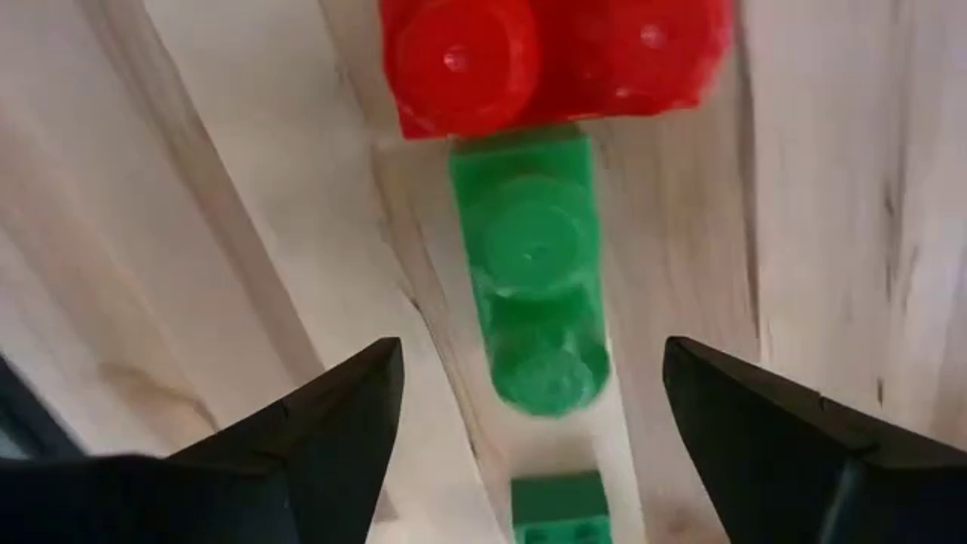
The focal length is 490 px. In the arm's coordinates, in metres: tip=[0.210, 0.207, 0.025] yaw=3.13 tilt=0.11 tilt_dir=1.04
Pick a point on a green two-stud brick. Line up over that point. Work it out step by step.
Green two-stud brick: at (534, 287)
Spot straight below the gripper: (539, 356)
Offset right in the picture ≈ -0.002 m
Offset up in the picture ≈ 0.019 m
Picture right, in the arm's axes = (cos(yaw), sin(yaw)) = (cos(3.13), sin(3.13)) = (-1.000, 0.012)
Picture up, in the arm's axes = (-sin(yaw), cos(yaw)) = (-0.012, -1.000)
Move = offset right × picture right + offset up × picture up = -0.002 × (-1.000, 0.012) + 0.019 × (-0.012, -1.000) = (0.002, -0.019) m
Goal = tip + move = (0.210, 0.207) + (0.002, -0.019) = (0.212, 0.188) m
Length of the move = √(0.002² + (-0.019)²) = 0.019 m
Lined up already (within 0.02 m)? 0.019 < 0.02, so yes
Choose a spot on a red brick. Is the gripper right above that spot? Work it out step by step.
Red brick: at (552, 58)
Spot straight below the gripper: (539, 356)
Offset right in the picture ≈ -0.001 m
Offset up in the picture ≈ 0.061 m
Picture right, in the arm's axes = (cos(yaw), sin(yaw)) = (cos(3.13), sin(3.13)) = (-1.000, 0.012)
Picture up, in the arm's axes = (-sin(yaw), cos(yaw)) = (-0.012, -1.000)
Move = offset right × picture right + offset up × picture up = -0.001 × (-1.000, 0.012) + 0.061 × (-0.012, -1.000) = (0.000, -0.061) m
Goal = tip + move = (0.210, 0.207) + (0.000, -0.061) = (0.210, 0.146) m
Length of the move = √(0.000² + (-0.061)²) = 0.061 m
Lined up (within 0.02 m)? 0.061 ≥ 0.02, so no
